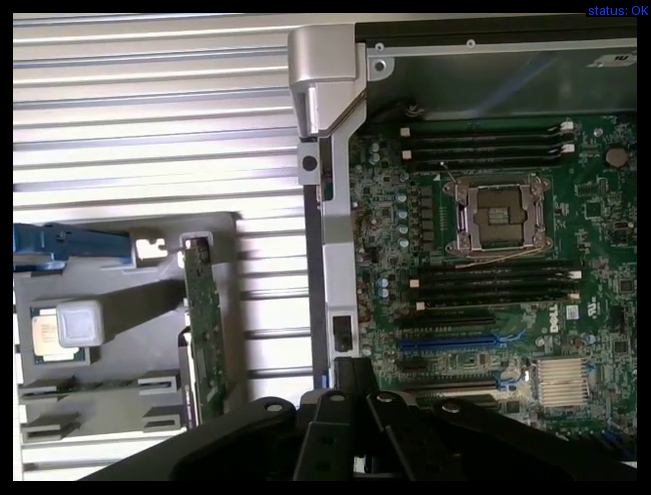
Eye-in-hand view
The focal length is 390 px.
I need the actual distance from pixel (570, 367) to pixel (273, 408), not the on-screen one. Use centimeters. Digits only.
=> 35.7
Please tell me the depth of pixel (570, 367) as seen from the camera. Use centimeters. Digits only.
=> 35.8
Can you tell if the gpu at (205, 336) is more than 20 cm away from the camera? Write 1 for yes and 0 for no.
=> 1
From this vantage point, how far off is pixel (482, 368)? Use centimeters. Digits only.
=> 36.2
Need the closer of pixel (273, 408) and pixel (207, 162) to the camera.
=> pixel (273, 408)
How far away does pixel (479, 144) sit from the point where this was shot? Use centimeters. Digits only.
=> 35.5
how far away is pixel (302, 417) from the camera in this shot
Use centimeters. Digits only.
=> 11.1
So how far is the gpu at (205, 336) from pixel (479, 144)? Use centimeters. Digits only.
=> 29.8
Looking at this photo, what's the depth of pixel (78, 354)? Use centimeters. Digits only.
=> 36.1
